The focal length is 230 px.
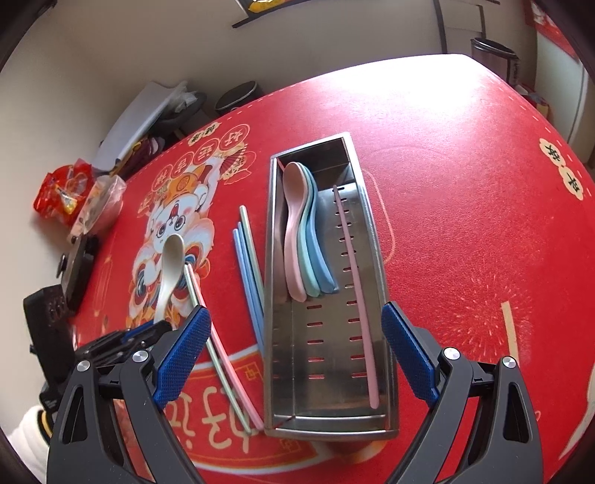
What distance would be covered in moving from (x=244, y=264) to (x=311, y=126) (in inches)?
9.35

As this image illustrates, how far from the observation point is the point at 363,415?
0.14m

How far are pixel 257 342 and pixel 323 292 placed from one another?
8.1 centimetres

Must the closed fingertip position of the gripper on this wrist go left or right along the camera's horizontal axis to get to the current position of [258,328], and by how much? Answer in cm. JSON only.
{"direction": "left", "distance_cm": 3.5}

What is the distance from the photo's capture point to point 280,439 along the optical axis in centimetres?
15.6

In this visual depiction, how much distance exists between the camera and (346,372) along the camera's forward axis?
0.17 metres

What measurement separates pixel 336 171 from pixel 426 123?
0.507ft

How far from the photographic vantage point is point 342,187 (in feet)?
0.82

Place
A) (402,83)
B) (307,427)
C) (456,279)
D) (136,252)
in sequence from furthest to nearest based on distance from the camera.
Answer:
(136,252) > (402,83) > (456,279) > (307,427)

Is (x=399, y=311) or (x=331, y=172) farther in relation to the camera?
(x=331, y=172)

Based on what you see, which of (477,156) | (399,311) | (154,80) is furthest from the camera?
(154,80)

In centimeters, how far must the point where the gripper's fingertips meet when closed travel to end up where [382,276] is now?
6.8

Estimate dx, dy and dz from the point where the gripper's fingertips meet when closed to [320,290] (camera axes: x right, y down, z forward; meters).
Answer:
(0.023, 0.001, 0.071)

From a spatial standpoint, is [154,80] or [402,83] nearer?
[402,83]

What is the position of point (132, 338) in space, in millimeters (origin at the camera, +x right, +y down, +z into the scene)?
(-162, 91, 176)

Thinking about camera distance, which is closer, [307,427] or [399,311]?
[399,311]

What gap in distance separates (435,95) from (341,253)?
1.048ft

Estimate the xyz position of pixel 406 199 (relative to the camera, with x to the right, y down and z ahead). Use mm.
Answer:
(116, -49, 213)

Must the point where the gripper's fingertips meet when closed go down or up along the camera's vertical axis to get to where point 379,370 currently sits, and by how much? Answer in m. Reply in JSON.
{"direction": "down", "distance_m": 0.060}

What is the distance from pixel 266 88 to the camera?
3.298 feet

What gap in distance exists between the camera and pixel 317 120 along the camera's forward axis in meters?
0.33

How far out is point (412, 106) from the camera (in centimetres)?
26.8

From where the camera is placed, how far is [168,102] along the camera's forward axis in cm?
80.3

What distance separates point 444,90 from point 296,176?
32.0 cm

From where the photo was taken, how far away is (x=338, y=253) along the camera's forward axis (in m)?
0.22

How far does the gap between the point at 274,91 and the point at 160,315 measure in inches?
47.91

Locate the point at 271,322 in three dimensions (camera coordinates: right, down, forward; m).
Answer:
(-0.017, 0.058, 0.171)
